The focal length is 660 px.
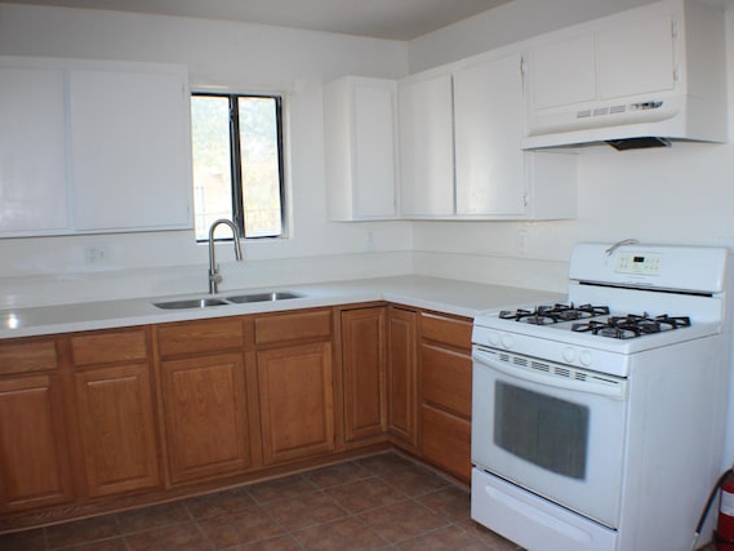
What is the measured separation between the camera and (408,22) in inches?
149

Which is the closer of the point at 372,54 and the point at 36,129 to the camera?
the point at 36,129

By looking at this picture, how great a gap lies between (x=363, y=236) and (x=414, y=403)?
125cm

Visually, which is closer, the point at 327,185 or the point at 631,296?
the point at 631,296

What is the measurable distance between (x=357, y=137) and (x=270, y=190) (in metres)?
0.62

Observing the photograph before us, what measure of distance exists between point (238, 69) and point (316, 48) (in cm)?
53

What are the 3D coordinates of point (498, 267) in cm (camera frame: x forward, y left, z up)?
(363, -72, 4)

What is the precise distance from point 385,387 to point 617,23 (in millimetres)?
2031

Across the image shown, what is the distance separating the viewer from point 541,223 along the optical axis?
3366 millimetres

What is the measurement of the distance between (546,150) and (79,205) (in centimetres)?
216

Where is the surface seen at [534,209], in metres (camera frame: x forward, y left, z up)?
(3.05, -0.77, 0.30)

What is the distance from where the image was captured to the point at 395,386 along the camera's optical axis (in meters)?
3.47

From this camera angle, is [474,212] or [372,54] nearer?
[474,212]

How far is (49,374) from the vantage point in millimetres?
2754

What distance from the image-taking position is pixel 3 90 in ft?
9.37

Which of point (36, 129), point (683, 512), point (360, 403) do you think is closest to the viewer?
point (683, 512)

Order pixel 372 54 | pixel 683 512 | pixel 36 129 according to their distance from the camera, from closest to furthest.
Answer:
pixel 683 512, pixel 36 129, pixel 372 54

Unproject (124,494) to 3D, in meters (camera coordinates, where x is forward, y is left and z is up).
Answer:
(2.95, 1.09, -0.99)

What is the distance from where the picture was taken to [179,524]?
2.87 m

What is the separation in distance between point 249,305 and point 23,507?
1280 mm

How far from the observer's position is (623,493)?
2.18m

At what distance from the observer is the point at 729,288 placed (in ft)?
8.12

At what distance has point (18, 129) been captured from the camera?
2.89 m
